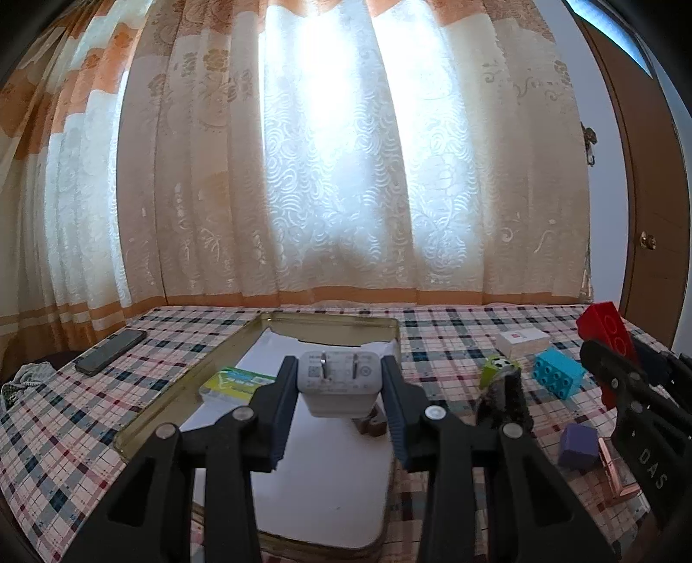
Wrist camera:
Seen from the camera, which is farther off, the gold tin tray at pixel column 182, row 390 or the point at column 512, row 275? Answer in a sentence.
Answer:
Of the gold tin tray at pixel column 182, row 390 and the point at column 512, row 275, the more distant from the viewpoint is the point at column 512, row 275.
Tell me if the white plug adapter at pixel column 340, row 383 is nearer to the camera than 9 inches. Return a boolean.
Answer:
True
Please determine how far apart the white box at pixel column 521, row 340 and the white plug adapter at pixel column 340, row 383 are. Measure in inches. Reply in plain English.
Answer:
Straight-line distance, the white box at pixel column 521, row 340 to the white plug adapter at pixel column 340, row 383: 12.7 inches.
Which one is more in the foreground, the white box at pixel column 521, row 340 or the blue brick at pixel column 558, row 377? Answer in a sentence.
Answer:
In the comparison between the white box at pixel column 521, row 340 and the blue brick at pixel column 558, row 377, the closer to the camera is the blue brick.
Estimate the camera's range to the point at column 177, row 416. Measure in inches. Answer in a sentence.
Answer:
The camera depth at the point at column 177, row 416 is 7.9 inches.
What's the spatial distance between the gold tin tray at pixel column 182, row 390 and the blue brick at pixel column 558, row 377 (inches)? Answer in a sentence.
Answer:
The segment joining the gold tin tray at pixel column 182, row 390 and the blue brick at pixel column 558, row 377 has a length of 16.0 inches.
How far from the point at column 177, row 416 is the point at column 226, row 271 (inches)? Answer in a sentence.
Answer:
The distance separating the point at column 226, row 271 and the point at column 177, row 416 is roughly 15.6 inches.
